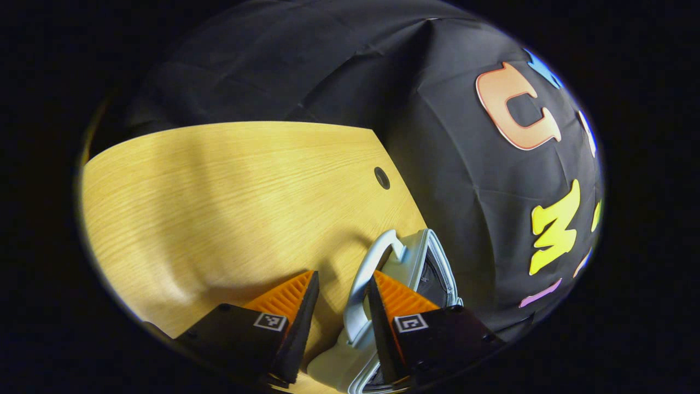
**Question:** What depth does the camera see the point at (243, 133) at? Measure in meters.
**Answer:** 0.137 m

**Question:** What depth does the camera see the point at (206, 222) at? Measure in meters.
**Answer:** 0.089 m

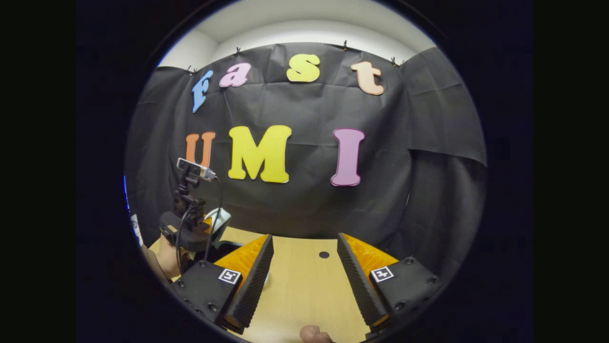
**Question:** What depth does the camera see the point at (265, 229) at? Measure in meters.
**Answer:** 0.868 m

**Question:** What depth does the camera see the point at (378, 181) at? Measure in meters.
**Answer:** 0.783 m

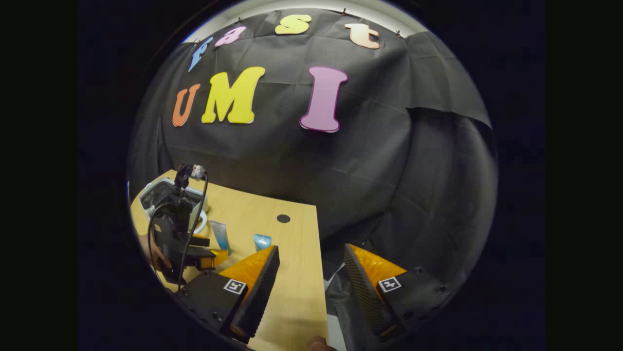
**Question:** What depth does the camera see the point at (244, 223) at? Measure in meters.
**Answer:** 0.592 m

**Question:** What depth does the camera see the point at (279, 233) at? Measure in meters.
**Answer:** 0.581 m

